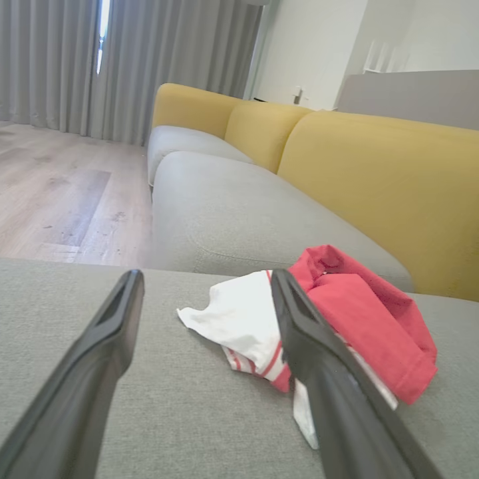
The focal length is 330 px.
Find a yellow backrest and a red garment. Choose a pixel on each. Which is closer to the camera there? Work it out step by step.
Yellow backrest: pixel (472, 200), depth ≈ 69.0 cm
Red garment: pixel (368, 310), depth ≈ 30.4 cm
Compare the depths: 30.4 < 69.0
Closer to the camera: red garment
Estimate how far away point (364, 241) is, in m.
0.83
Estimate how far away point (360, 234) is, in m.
0.89
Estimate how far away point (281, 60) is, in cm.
260.4
